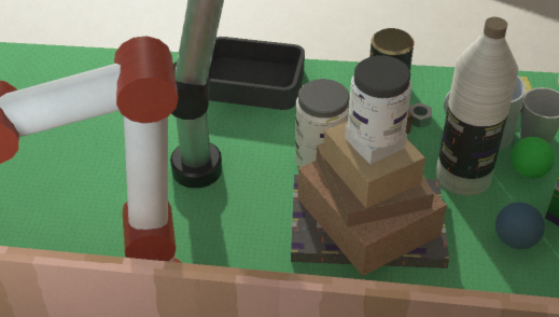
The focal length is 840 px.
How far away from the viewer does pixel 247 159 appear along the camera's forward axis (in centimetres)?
142.9

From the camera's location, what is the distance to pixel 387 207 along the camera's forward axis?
1.199 meters

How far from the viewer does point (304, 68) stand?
61.89 inches

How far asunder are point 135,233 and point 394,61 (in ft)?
1.346

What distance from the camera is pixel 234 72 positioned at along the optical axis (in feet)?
5.183

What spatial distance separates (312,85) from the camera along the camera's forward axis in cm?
133.3

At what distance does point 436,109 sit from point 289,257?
0.420 metres

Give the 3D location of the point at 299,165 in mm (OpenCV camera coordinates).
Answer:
(34, 12, 1400)

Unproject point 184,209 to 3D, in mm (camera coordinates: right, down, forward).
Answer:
(-153, 83, 1351)

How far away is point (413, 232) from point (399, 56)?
35.9 cm

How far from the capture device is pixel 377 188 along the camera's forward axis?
1.169 m

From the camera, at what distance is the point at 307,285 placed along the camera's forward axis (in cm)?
92.5

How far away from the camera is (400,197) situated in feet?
3.945

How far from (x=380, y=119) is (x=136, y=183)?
0.329 metres

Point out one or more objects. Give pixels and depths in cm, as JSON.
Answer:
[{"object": "cup", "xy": [545, 107], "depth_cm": 144.5}, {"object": "tray", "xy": [256, 72], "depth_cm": 157.9}, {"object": "box", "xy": [374, 175], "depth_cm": 115.7}]
